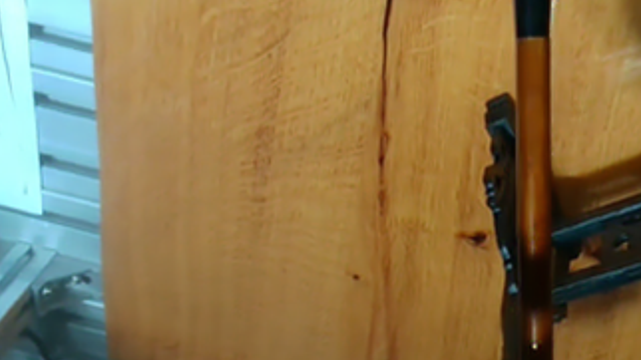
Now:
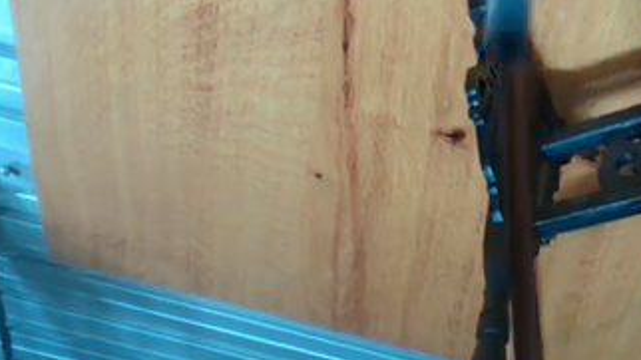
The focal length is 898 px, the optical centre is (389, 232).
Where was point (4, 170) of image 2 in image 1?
[77, 278]
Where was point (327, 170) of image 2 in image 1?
[364, 271]
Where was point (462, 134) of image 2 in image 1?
[483, 236]
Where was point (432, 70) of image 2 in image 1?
[456, 179]
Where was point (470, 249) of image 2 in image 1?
[493, 344]
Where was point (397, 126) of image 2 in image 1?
[425, 230]
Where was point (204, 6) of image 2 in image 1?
[262, 129]
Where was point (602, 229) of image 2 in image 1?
[612, 324]
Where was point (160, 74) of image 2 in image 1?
[220, 188]
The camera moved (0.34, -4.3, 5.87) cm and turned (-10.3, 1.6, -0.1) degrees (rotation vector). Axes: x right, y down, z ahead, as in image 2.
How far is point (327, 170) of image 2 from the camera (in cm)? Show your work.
In image 1: (364, 271)
Lens distortion: small
With the camera's turn undone = (364, 271) rotated by (10.3, -1.6, 0.1) degrees = (339, 109)
Disparity in y = 109 - 170 = -61 px
Pixels from centre = 109 - 232 = -123 px
Depth = (focal length * move down - pixels from centre * move ahead) / disparity = (898 * (-4.3) - (-123) * 5.87) / (-61) = (-3861.4 - (-722.01)) / (-61) = -3139.39 / (-61) = 51.5 cm
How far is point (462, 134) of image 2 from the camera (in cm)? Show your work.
In image 1: (483, 236)
Lens distortion: small
With the camera's turn undone = (483, 236) rotated by (10.3, -1.6, 0.1) degrees = (459, 73)
Disparity in y = 73 - 134 = -61 px
Pixels from centre = 73 - 232 = -159 px
Depth = (focal length * move down - pixels from centre * move ahead) / disparity = (898 * (-4.3) - (-159) * 5.87) / (-61) = (-3861.4 - (-933.33)) / (-61) = -2928.07 / (-61) = 48.0 cm
